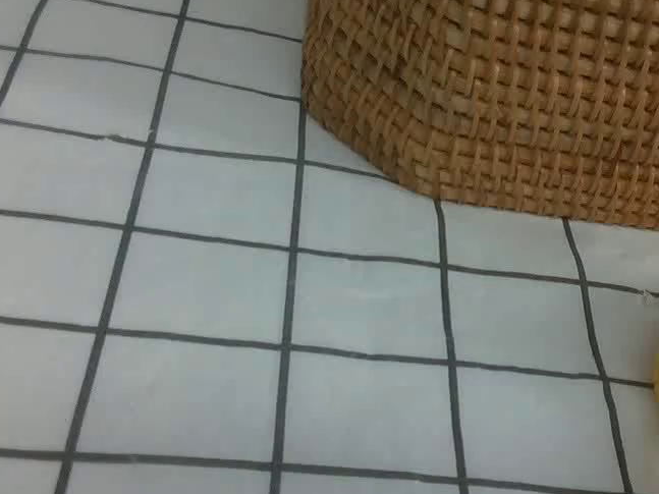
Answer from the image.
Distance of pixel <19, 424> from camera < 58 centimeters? yes
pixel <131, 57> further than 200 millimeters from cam yes
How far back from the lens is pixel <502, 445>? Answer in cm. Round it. 26 centimeters
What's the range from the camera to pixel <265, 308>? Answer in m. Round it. 0.29 meters
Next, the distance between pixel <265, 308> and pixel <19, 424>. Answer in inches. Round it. 3 inches
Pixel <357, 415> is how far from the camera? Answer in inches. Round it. 10 inches
